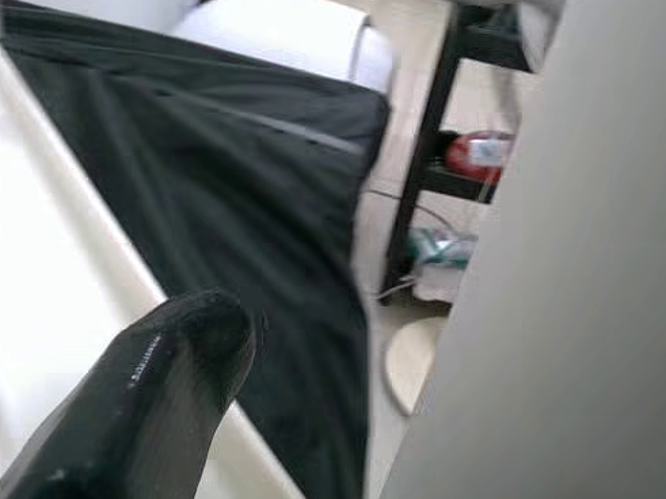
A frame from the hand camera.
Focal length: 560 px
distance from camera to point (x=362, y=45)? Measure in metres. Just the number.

0.929

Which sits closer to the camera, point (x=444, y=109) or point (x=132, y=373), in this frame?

point (x=132, y=373)

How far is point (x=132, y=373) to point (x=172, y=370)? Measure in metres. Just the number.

0.005

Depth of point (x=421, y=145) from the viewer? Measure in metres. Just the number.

0.946

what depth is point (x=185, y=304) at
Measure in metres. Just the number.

0.088

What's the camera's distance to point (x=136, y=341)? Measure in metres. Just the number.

0.075

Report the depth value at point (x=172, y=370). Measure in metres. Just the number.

0.073

